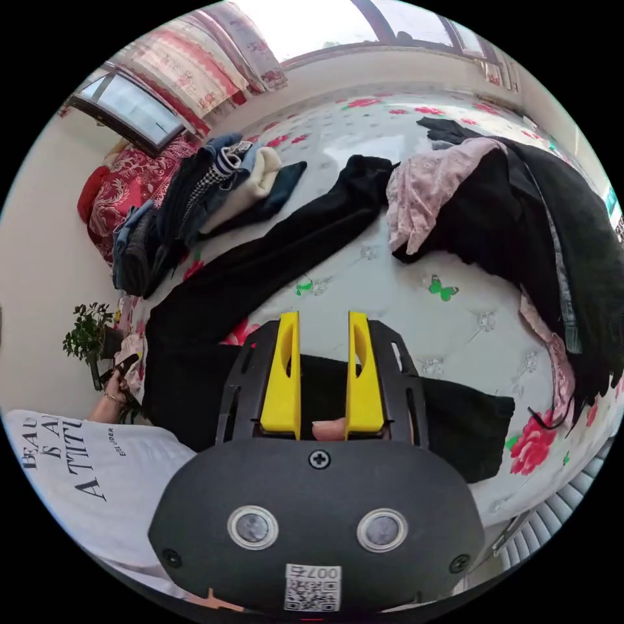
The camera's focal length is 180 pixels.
- From the camera, how far is the surface at (327, 271)?
- 47.6 centimetres
- Which is at less depth: the surface at (355, 277) or the surface at (196, 226)?
- The surface at (355, 277)
- Can you tell how far the surface at (355, 261) is from the camera?
- 45.2 centimetres
- Report the depth value at the surface at (174, 207).
- 51.1 centimetres
